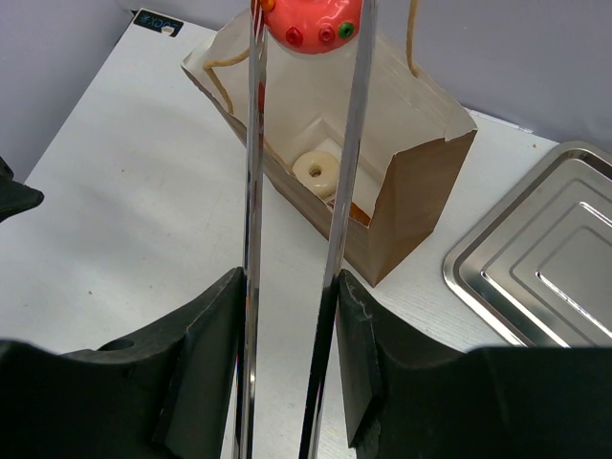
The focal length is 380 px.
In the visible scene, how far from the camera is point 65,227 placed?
0.63 m

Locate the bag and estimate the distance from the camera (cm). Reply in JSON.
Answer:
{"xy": [410, 191], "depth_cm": 29.7}

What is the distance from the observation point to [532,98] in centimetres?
46.0

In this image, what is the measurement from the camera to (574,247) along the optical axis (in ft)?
1.48

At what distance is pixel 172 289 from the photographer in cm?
55.4

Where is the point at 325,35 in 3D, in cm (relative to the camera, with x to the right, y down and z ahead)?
(0.9, -9.0, 16.8)

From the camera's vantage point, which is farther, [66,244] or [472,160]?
[66,244]

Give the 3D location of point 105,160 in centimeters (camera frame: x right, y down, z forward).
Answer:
(-34.9, -13.1, 64.6)

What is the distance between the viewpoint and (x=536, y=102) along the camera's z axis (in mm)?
461

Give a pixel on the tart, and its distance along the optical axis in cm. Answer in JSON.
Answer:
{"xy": [306, 21], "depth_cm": 16.4}

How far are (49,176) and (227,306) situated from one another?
0.72 m

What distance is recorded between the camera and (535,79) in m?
0.43

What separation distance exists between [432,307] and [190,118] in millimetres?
483

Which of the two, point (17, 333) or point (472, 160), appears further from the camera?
point (17, 333)

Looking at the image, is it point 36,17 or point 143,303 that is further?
point 36,17

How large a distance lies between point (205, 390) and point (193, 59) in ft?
0.95

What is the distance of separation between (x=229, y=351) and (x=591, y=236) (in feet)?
1.66

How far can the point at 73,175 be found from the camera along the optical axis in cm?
65.3

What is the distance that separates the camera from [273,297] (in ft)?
1.70

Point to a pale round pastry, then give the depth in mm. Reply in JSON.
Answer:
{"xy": [316, 170], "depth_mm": 526}
